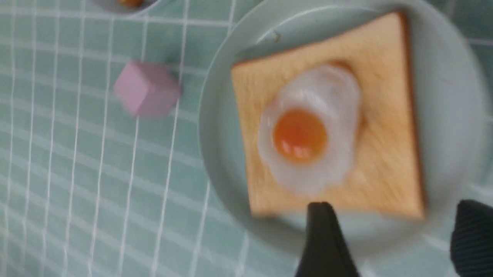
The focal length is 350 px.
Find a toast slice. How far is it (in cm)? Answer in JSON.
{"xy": [380, 187], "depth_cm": 19.3}
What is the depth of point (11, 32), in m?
0.441
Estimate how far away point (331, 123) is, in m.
0.199
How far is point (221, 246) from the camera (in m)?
0.289
